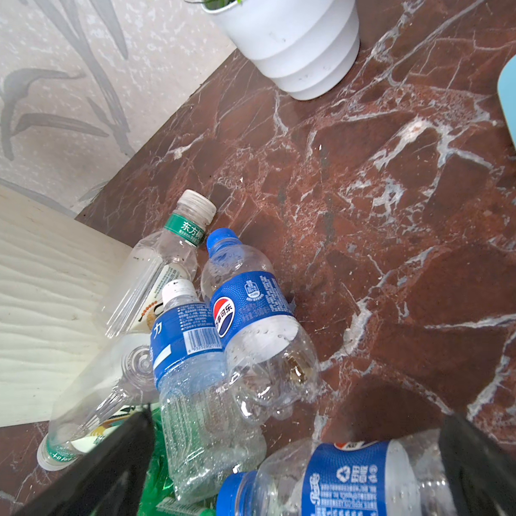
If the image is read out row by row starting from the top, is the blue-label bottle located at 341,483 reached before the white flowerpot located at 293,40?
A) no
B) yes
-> A)
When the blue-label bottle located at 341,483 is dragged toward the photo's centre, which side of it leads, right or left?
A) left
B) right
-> A)
